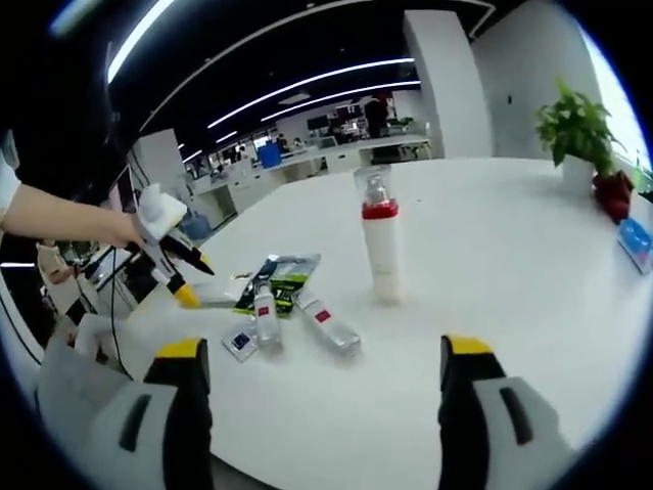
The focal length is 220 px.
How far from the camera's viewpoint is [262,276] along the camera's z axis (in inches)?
15.14

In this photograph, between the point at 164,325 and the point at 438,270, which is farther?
the point at 164,325

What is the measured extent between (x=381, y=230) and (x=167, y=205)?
0.960 ft

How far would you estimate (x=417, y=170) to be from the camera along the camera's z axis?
79.1 centimetres

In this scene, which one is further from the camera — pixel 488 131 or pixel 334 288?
pixel 488 131

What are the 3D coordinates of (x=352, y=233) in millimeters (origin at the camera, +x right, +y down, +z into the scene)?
(54, -24, 449)

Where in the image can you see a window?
(622, 93)

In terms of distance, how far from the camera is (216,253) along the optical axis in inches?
22.31

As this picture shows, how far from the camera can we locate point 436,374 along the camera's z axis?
0.514ft

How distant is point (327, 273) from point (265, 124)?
6.174 meters

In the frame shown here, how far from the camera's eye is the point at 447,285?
251 mm

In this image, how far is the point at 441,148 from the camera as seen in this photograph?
216.3 cm

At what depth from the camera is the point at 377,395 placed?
6.27 inches

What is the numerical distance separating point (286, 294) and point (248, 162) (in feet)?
10.569

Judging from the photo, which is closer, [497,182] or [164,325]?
[164,325]

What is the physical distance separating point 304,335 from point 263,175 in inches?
107.78

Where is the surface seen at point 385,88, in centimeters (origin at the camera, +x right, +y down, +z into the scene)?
(158.6, -414.3, 441.8)

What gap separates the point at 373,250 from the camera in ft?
0.752
